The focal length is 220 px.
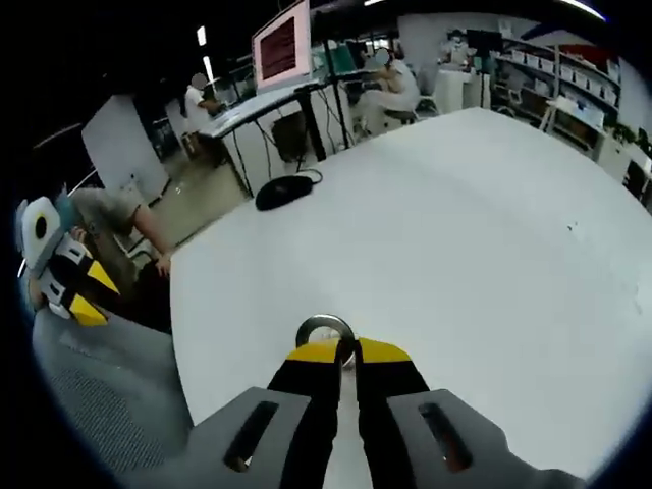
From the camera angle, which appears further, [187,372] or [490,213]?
[490,213]

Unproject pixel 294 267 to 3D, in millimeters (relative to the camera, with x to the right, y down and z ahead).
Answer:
(-60, 32, 279)

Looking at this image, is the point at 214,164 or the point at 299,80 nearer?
the point at 299,80

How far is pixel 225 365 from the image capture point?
0.646 ft

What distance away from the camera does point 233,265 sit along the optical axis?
0.305 meters

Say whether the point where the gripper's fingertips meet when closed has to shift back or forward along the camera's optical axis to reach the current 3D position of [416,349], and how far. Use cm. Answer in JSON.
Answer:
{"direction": "forward", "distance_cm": 5.0}

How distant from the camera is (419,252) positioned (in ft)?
0.833

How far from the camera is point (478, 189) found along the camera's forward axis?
0.310 meters

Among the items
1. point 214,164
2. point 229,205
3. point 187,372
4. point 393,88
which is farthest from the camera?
point 214,164

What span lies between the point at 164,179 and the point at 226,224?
15.084 ft

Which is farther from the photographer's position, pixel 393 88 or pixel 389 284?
pixel 393 88

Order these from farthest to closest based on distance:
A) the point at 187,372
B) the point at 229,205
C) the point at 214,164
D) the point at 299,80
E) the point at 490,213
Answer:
1. the point at 214,164
2. the point at 229,205
3. the point at 299,80
4. the point at 490,213
5. the point at 187,372

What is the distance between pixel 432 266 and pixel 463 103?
166.73 inches

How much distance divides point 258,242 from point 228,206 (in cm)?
201.1

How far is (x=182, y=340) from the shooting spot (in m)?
0.225

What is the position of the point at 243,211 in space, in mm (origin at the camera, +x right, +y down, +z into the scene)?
(-196, -64, 403)

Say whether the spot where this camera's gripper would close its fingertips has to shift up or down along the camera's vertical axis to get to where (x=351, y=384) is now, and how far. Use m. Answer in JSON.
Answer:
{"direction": "down", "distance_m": 0.075}

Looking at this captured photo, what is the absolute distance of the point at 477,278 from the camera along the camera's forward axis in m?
0.211

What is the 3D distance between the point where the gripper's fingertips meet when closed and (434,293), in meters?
0.124

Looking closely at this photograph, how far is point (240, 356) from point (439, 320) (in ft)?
0.726

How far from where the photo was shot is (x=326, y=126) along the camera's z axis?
1864 millimetres

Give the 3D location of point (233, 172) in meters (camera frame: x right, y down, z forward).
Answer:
(-1.482, -0.979, 2.617)

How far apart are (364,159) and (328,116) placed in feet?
5.452

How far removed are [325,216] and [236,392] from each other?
277 mm

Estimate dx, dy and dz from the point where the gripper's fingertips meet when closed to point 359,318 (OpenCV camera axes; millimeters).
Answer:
(8, 23, 87)

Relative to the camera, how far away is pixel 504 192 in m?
0.294

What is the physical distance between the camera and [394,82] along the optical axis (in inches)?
61.94
